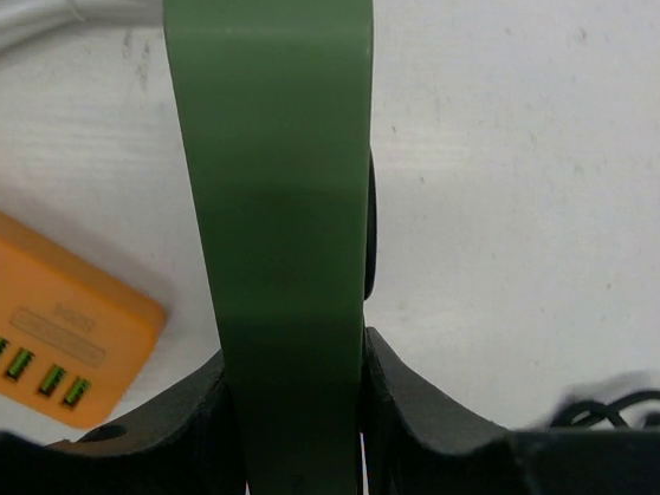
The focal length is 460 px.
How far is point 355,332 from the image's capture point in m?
0.080

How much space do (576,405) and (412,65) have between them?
0.209 m

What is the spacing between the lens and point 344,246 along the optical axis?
0.228 feet

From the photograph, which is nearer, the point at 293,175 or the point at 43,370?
the point at 293,175

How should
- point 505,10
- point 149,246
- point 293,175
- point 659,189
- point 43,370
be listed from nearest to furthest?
point 293,175, point 43,370, point 149,246, point 505,10, point 659,189

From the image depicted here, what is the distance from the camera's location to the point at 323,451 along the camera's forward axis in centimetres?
10.0

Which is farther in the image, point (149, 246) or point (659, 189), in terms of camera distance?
point (659, 189)

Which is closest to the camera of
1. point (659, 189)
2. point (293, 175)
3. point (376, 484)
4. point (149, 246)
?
point (293, 175)

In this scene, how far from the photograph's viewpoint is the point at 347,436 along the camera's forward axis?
97 mm

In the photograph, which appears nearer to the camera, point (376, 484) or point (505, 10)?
point (376, 484)

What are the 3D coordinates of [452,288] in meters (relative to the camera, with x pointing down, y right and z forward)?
(0.021, 0.063, 0.234)

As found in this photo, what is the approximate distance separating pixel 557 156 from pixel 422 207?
0.080m

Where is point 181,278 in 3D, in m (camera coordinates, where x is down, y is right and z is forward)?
(0.014, -0.065, 0.204)

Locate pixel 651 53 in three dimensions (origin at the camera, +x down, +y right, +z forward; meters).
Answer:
(-0.104, 0.172, 0.244)

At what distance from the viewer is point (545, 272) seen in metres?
0.246

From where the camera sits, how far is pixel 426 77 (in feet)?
0.713

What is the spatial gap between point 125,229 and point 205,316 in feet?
0.165

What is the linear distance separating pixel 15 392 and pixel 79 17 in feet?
0.455

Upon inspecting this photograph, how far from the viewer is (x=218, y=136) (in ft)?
0.193

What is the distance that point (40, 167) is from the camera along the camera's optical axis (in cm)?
18.6

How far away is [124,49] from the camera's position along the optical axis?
0.188 meters

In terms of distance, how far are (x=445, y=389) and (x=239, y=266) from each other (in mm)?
200

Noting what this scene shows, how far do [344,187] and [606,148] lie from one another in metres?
0.237
